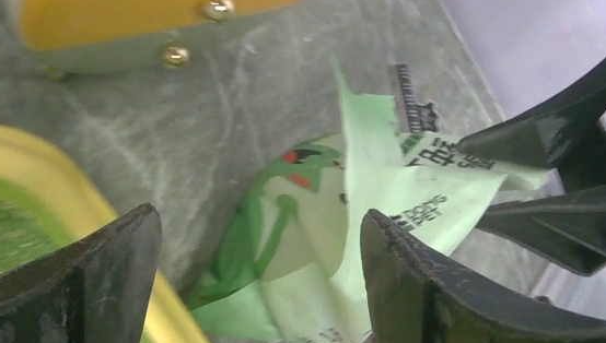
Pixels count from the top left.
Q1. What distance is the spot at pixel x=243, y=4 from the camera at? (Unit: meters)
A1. About 0.338 meters from the camera.

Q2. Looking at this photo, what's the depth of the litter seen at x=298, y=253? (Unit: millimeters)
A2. 328 millimeters.

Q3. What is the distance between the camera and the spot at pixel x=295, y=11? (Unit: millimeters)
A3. I'd estimate 523 millimeters.

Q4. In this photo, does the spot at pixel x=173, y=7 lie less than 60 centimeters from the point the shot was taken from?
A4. yes

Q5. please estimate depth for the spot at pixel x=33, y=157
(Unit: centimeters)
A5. 26.2 centimeters from the camera.

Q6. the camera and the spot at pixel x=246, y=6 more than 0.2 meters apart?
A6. yes

